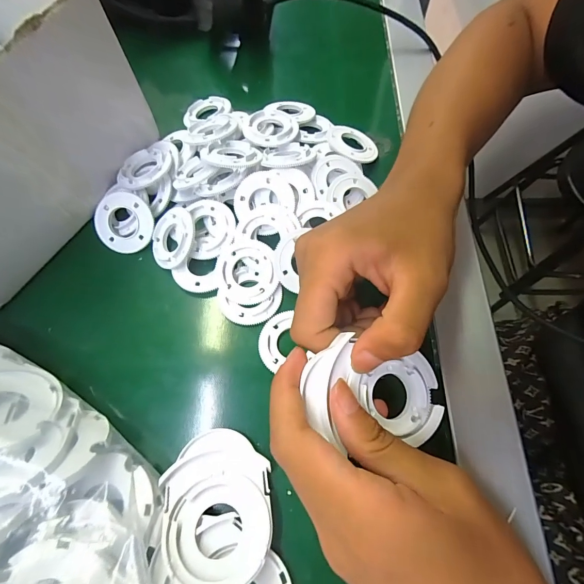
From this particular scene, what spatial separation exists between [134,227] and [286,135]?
0.135 metres

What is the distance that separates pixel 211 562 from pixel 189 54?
0.439m

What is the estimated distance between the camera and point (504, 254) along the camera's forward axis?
4.091 ft

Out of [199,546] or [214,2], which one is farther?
[214,2]

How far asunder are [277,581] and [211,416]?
8.8cm

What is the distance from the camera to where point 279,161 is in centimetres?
24.5

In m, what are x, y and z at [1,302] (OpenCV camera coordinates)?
(-0.198, 0.007, 0.230)

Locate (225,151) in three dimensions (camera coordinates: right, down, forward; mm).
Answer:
(-50, -106, 255)

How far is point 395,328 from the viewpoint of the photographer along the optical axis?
0.139 meters

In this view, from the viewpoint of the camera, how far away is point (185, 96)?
426 mm

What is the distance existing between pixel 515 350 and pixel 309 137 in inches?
11.40

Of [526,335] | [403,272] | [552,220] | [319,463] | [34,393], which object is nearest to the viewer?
[319,463]

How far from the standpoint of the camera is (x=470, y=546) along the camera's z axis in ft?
0.362

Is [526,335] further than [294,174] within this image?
Yes

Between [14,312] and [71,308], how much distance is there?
0.035m

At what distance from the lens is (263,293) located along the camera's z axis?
8.96 inches

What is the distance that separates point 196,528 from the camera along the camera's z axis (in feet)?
0.560

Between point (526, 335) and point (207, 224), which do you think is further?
point (526, 335)

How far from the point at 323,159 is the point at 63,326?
21.8 centimetres

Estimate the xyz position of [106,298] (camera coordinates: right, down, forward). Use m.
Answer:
(-0.132, 0.005, 0.240)

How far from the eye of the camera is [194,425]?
20.2 centimetres

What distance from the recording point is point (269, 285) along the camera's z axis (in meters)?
0.228

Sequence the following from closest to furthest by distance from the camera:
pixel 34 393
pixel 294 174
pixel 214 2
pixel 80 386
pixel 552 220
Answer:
1. pixel 34 393
2. pixel 80 386
3. pixel 294 174
4. pixel 214 2
5. pixel 552 220
